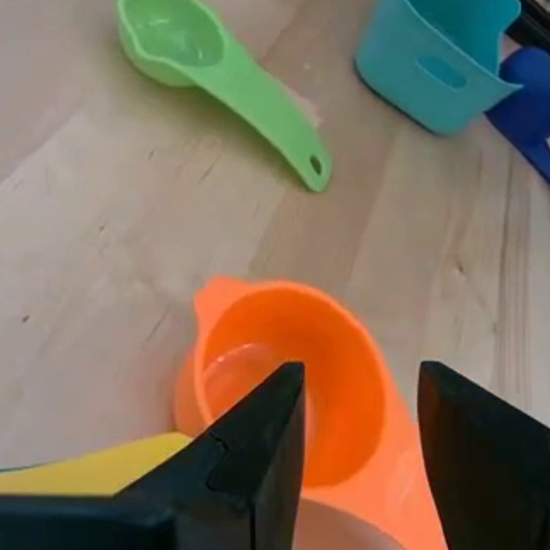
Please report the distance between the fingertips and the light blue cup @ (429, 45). 27.4 cm
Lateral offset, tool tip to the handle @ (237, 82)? left 4.5 cm
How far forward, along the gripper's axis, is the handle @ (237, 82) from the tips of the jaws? 18.6 cm
